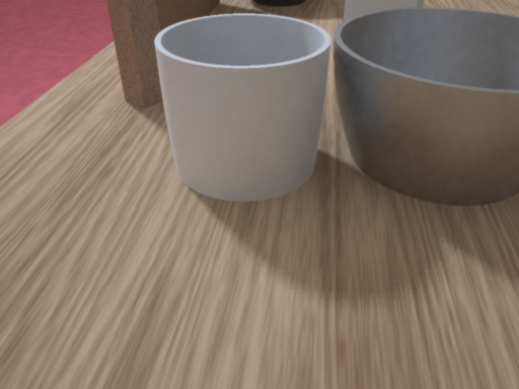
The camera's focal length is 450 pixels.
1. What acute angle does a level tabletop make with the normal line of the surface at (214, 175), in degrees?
4 deg
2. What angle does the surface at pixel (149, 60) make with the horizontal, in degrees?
90 deg
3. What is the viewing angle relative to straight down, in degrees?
54 deg
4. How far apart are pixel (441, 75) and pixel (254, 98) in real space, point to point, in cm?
18.1cm
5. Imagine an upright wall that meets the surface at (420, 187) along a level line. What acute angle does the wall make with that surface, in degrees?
20 deg
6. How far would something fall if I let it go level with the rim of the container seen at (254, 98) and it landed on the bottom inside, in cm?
7.3cm
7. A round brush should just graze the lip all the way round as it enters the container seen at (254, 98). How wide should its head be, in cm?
8.9cm
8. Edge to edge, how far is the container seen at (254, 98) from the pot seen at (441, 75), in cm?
0.4cm
